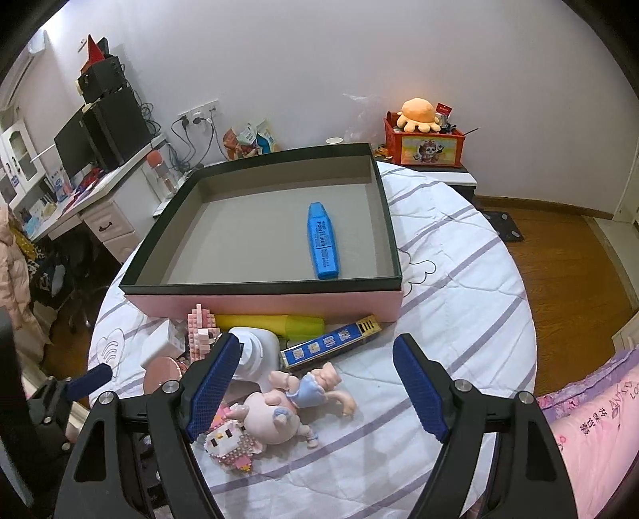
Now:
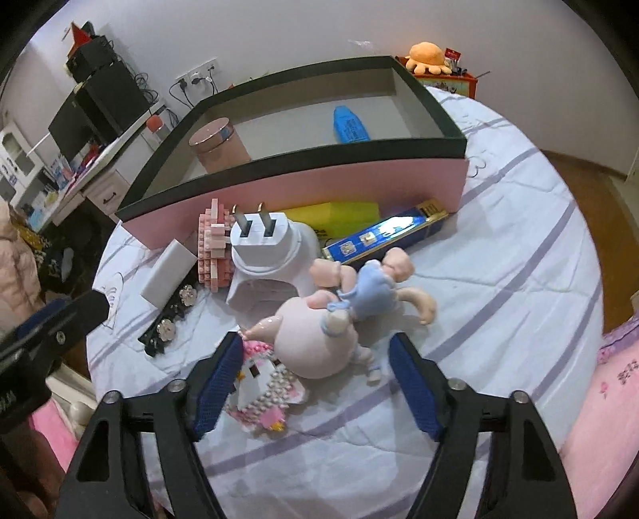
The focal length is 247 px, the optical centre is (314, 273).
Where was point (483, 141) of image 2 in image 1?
[442, 240]
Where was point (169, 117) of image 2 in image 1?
[169, 153]
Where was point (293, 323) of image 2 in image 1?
[255, 411]
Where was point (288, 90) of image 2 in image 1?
[274, 172]
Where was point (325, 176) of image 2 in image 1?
[286, 299]
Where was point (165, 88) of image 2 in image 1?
[168, 123]
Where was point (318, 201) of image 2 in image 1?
[282, 312]
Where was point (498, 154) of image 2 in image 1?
[452, 255]
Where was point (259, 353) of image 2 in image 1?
[232, 423]
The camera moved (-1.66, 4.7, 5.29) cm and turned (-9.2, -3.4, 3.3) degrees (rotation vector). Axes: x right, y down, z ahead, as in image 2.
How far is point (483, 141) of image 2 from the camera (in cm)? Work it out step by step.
Match in image 1: (442, 240)
Lens distortion: too large to triangulate
Depth by eye ≈ 17.5 cm
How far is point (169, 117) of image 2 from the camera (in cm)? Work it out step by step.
Match in image 1: (169, 153)
Lens distortion: too large to triangulate
Depth by eye ≈ 95.5 cm
